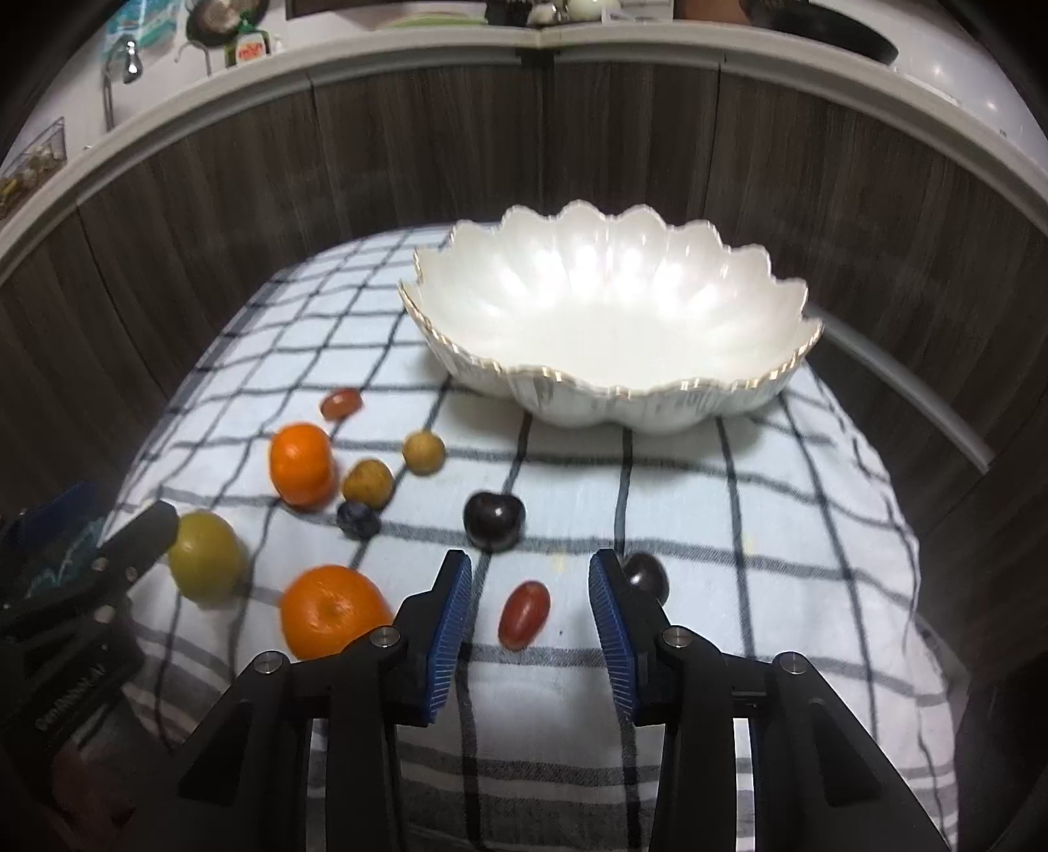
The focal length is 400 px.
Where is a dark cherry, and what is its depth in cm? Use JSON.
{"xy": [492, 519], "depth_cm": 17.4}
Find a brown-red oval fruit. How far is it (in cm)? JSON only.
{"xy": [340, 404], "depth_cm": 24.2}
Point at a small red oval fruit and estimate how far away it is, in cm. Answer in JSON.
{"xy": [525, 611], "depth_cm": 15.1}
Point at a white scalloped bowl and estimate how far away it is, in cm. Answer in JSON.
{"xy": [583, 314], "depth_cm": 31.3}
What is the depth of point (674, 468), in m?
0.213
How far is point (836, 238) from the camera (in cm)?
36.1
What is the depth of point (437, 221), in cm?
64.9
